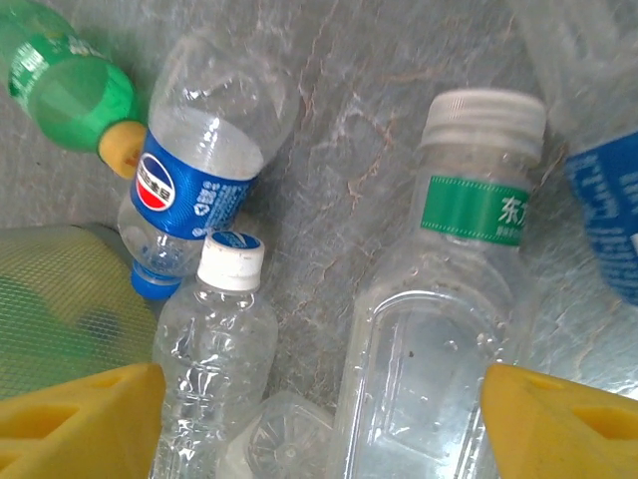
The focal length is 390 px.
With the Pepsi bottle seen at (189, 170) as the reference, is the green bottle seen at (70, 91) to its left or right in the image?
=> Left
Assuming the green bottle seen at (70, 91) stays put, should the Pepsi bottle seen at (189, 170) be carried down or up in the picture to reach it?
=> Up
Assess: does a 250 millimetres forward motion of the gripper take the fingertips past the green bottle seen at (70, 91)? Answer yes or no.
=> Yes
